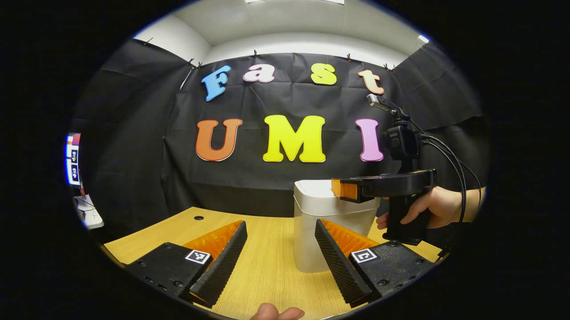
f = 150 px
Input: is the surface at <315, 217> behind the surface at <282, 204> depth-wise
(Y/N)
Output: N
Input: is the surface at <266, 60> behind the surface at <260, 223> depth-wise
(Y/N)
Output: Y
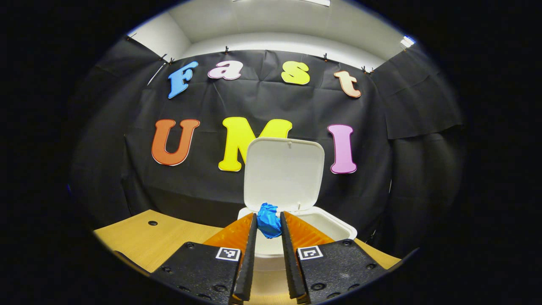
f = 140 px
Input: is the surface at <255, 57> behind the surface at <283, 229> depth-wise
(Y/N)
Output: Y
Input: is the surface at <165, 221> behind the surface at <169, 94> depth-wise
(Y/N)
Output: N
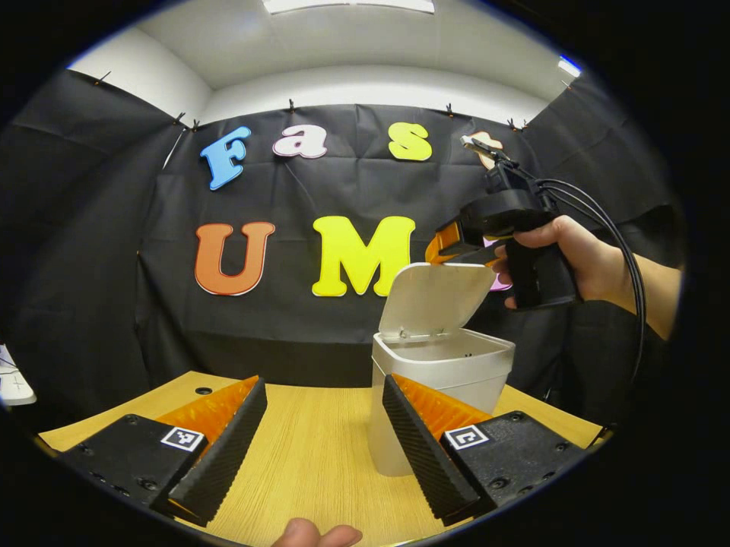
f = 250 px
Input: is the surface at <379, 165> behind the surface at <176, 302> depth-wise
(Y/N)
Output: Y
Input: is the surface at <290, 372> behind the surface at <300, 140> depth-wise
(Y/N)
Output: N
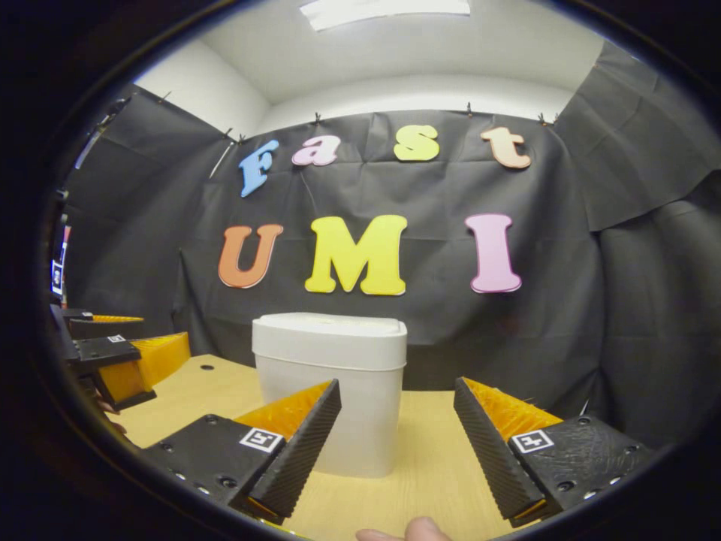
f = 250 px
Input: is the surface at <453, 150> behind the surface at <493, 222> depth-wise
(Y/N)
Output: Y
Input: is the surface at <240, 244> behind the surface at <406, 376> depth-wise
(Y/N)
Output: Y
